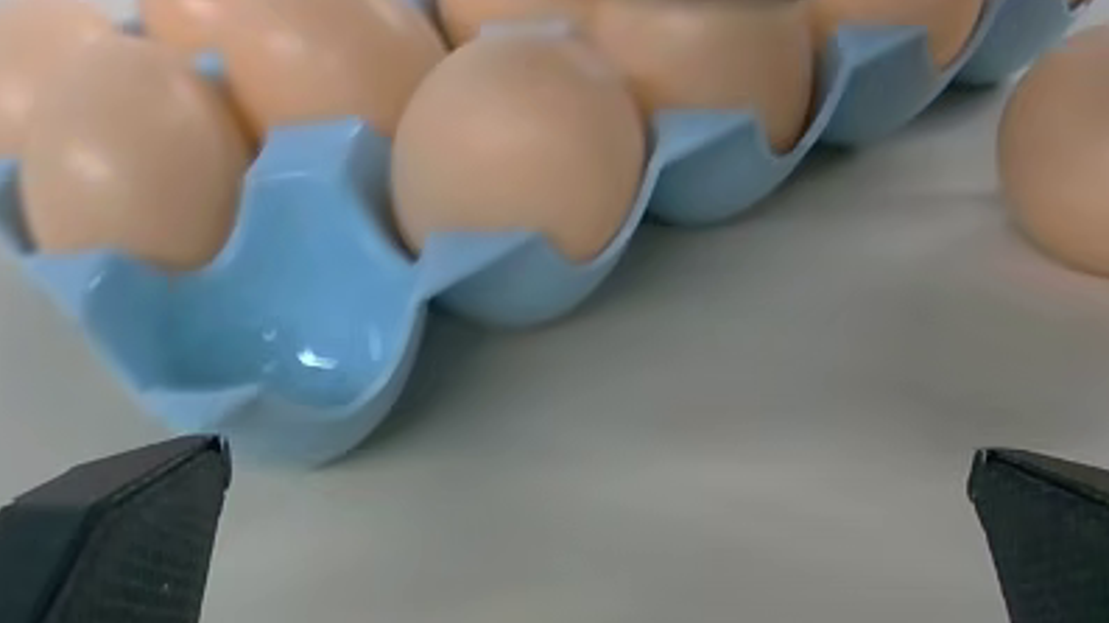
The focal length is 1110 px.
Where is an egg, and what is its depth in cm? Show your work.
Position in the image: (520, 138)
Edges: (399, 135), (647, 152)
Size in the image = sqrt((647 - 399)**2 + (152 - 135)**2) = 249 px
Actual size ~ 4.2 cm
Depth = focal length * actual size / size in the image = 1110 * 4.2 / 249 = 18.7 cm
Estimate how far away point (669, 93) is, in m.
0.20
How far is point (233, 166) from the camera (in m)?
0.20
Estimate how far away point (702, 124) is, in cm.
19.0
